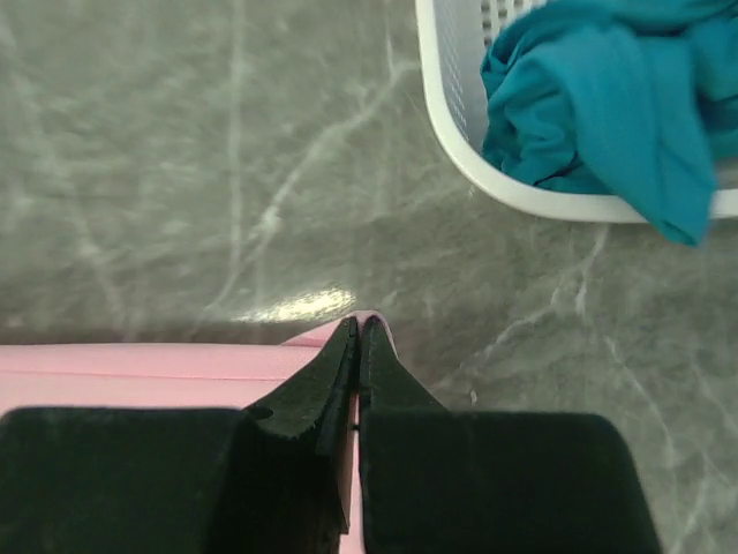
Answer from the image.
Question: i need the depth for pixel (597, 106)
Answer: approximately 19.1 cm

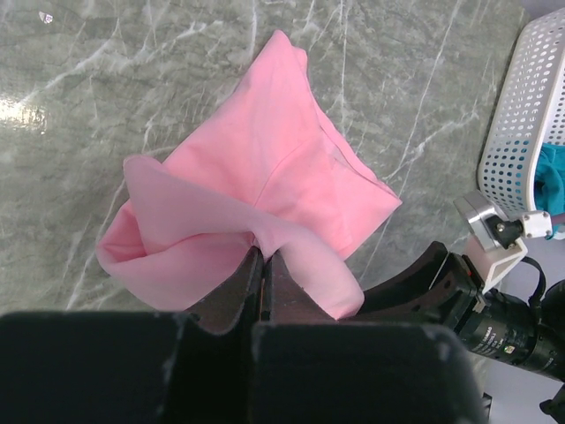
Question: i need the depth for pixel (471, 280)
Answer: approximately 27.9 cm

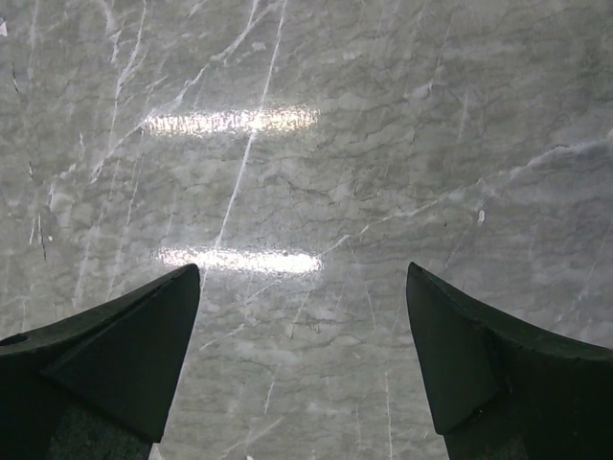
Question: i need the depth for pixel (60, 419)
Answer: approximately 7.0 cm

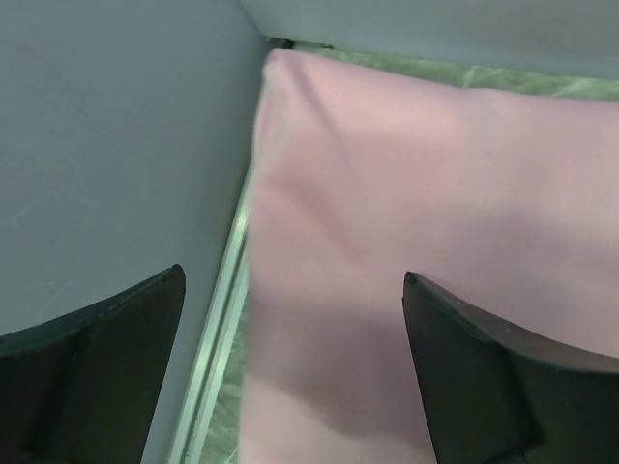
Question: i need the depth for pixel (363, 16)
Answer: approximately 25.5 cm

